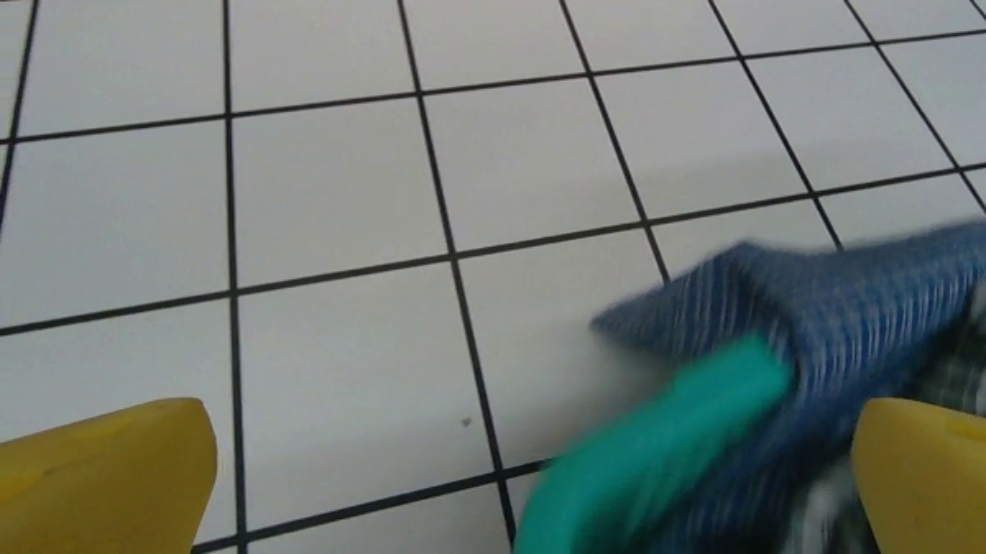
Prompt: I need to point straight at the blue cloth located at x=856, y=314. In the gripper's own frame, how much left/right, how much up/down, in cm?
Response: right by 10.1 centimetres / down by 4.9 centimetres

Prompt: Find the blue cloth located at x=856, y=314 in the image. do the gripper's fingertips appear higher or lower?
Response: lower

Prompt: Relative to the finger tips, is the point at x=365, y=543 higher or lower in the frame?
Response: lower

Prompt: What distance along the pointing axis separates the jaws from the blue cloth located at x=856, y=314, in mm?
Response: 94 millimetres

